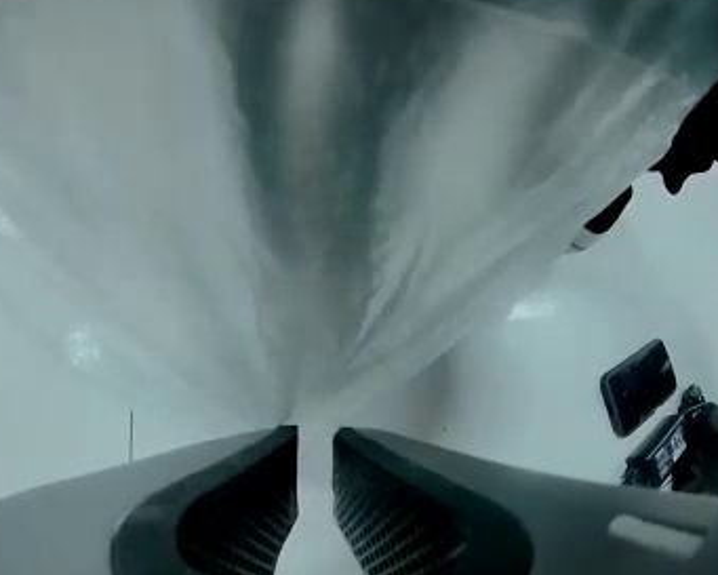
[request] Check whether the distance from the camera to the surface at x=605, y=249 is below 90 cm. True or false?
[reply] True.
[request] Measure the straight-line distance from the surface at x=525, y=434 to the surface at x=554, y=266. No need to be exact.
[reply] 23 cm.
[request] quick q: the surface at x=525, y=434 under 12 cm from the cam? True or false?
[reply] False.
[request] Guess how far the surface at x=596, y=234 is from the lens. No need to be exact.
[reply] 40 cm.
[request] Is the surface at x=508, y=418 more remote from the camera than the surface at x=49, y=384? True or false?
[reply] True.
